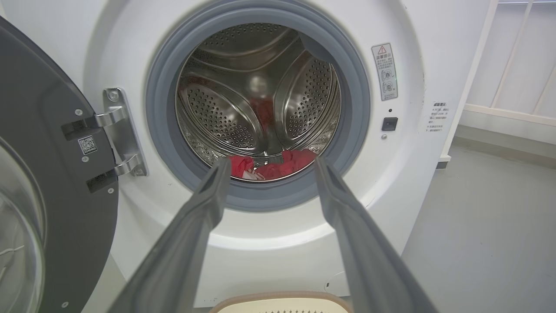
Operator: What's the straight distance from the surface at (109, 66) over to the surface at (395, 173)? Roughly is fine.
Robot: Roughly 47 cm.
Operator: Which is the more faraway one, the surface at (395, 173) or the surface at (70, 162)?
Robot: The surface at (395, 173).
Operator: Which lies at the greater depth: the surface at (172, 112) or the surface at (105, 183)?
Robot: The surface at (172, 112).
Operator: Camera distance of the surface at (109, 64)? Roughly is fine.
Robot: Roughly 28 cm.
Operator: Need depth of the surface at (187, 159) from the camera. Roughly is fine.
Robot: Roughly 38 cm.
